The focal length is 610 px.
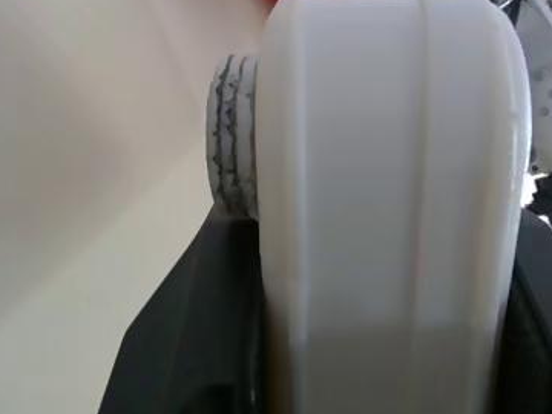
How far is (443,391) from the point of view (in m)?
0.062

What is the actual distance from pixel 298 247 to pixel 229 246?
14 millimetres

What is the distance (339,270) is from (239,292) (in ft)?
0.038

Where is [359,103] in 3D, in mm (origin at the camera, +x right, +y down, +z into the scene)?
(8, -10, 56)

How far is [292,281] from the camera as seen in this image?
0.197 ft

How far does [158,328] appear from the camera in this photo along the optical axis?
6.1 centimetres

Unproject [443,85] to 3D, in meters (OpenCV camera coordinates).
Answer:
(0.016, -0.012, 0.056)

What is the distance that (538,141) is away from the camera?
311 millimetres

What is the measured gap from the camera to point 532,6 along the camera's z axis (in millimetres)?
313

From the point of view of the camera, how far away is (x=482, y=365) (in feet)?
0.202

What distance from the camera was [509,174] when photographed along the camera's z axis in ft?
0.187

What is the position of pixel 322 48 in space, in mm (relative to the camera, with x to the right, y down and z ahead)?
(5, -15, 57)

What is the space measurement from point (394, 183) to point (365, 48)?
13 mm

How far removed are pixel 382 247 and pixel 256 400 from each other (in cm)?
1.9

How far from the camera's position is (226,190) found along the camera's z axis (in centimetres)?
7.1

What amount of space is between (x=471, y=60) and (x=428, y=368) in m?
0.031

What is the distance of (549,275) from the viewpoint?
64 mm
